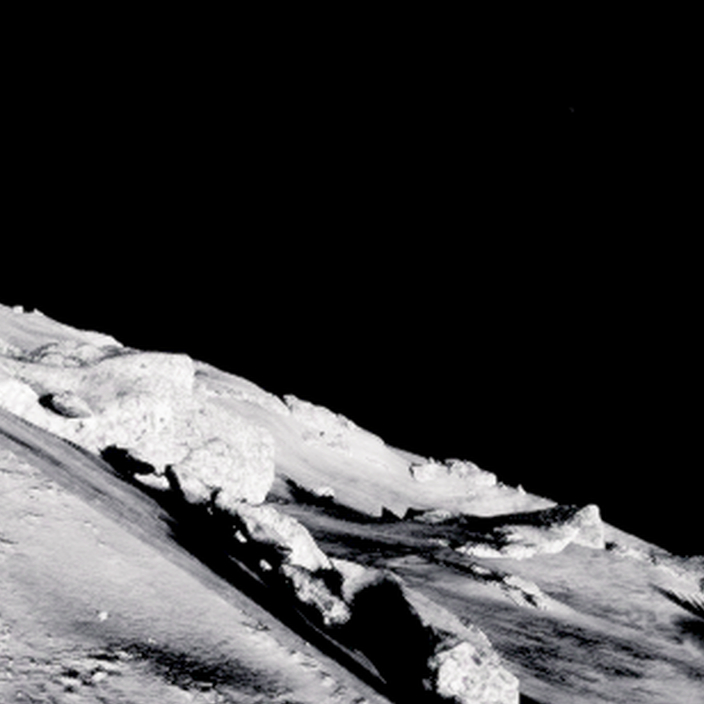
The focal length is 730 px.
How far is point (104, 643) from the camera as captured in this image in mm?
3036

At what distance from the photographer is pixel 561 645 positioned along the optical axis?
47.8 meters

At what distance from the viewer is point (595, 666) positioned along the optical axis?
1776 inches

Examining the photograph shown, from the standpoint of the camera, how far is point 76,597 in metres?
3.25

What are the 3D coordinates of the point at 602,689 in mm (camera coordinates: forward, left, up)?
(39033, -12646, -17416)

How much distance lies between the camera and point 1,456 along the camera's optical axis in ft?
13.8

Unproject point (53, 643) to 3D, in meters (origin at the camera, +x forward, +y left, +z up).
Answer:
(2.86, 1.21, -1.17)

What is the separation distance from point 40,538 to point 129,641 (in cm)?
79

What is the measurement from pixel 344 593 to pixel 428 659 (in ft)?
2.99

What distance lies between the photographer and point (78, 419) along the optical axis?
347 inches

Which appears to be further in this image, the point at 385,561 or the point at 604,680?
the point at 385,561

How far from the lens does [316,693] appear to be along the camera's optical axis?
11.6ft

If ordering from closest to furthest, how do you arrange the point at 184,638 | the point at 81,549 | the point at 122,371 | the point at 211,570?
the point at 184,638 → the point at 81,549 → the point at 211,570 → the point at 122,371

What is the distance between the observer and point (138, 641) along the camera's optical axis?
3180mm

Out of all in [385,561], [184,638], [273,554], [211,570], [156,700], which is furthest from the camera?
[385,561]

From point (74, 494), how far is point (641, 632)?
80349 millimetres

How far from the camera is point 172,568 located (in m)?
4.00

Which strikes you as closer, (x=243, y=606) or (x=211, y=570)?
(x=243, y=606)

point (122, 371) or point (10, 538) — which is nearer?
point (10, 538)

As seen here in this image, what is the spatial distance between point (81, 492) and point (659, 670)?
2195 inches

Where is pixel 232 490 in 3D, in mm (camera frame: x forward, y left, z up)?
(10211, 1735, -1965)

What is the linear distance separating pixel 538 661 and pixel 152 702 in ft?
132

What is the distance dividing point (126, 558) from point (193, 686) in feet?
3.18
